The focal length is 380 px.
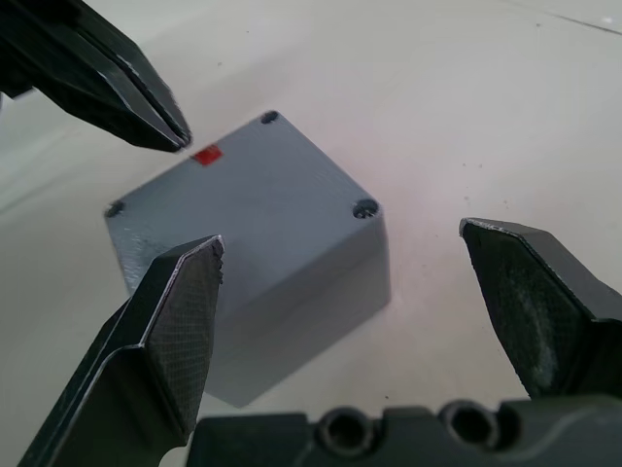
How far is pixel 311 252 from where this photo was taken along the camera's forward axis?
0.10 metres

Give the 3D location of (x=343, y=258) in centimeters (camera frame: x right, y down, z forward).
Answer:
(0.9, 0.8, 11.0)

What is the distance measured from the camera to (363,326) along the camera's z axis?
0.15m

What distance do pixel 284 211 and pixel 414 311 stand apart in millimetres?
67

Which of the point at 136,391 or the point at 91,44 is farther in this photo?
the point at 91,44

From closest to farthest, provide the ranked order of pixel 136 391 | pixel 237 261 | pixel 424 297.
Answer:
pixel 136 391 < pixel 237 261 < pixel 424 297

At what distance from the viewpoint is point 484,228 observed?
95mm

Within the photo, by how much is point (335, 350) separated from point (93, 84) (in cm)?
12.1

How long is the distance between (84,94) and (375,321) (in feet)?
0.41

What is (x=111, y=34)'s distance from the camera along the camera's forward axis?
12.4 centimetres

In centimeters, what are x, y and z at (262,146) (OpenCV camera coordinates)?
(-1.8, -3.0, 13.6)

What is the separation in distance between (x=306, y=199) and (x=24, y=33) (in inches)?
3.88

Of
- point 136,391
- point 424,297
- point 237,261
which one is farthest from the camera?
point 424,297

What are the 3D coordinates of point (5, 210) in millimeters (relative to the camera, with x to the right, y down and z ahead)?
(-205, -14, 249)

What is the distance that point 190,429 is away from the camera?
7.0cm

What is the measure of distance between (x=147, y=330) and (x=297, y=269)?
0.154 ft

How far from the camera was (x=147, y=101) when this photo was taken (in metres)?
0.12

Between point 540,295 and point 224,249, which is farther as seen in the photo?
point 224,249

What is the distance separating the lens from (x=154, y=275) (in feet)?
0.24

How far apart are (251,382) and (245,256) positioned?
4.9 cm

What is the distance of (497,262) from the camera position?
85mm

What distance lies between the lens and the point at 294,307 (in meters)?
0.11
